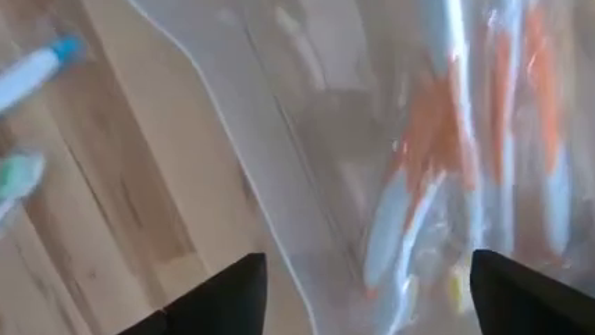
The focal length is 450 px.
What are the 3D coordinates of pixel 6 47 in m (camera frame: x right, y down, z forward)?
(-0.145, -0.060, 0.239)

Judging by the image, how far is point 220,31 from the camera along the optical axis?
0.21 m

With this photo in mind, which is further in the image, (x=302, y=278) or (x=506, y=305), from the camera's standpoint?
(x=302, y=278)

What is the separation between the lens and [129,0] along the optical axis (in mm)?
219

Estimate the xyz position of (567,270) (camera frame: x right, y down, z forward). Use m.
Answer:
(0.128, 0.048, 0.198)

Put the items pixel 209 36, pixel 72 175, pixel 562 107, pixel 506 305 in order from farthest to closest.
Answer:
pixel 72 175 > pixel 209 36 > pixel 562 107 > pixel 506 305

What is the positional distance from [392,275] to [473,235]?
4.4 cm

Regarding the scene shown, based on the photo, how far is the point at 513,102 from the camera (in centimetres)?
18.9

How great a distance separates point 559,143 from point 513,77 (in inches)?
1.42

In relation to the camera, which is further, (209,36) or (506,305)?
(209,36)

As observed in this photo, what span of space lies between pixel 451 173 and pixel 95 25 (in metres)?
0.18

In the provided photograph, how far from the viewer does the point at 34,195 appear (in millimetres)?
256

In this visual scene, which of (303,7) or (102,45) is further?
(102,45)

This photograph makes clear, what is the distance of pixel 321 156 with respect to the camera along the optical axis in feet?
0.70

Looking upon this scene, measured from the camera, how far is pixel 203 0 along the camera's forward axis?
21.2cm

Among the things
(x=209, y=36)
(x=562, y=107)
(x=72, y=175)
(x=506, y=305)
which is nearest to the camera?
(x=506, y=305)

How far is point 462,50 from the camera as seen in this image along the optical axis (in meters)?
0.19

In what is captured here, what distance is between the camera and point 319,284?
23.0 centimetres

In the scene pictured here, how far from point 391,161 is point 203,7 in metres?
0.11

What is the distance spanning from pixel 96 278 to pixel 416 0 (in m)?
0.22

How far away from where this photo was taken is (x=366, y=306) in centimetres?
22.7

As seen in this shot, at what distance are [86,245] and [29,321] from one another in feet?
0.23

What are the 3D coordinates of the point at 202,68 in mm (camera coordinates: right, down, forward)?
(-44, -46, 219)
